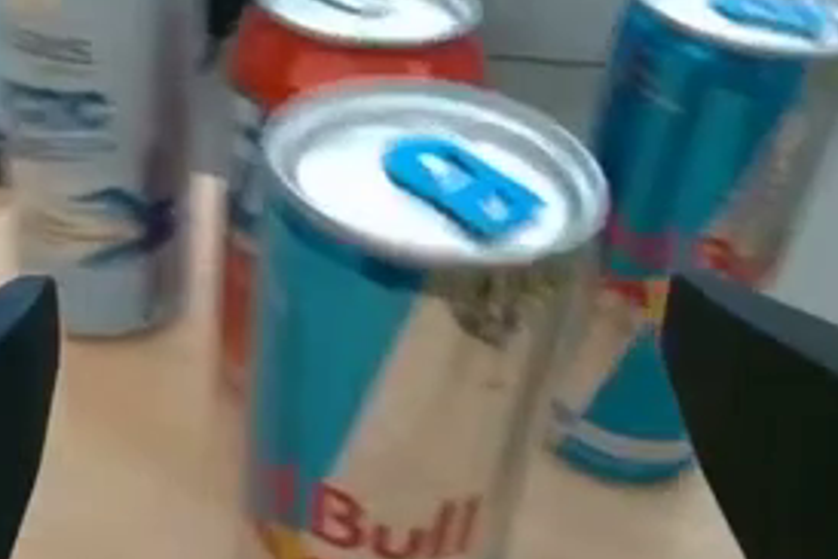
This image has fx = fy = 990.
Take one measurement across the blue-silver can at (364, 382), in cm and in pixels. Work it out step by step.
True span ≈ 5.0 cm
Edges: (250, 378), (549, 390)
Apparent span = √((549 - 250)² + (390 - 378)²) = 299 px
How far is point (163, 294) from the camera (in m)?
0.31
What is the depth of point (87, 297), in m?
0.30
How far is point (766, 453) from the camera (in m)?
0.09
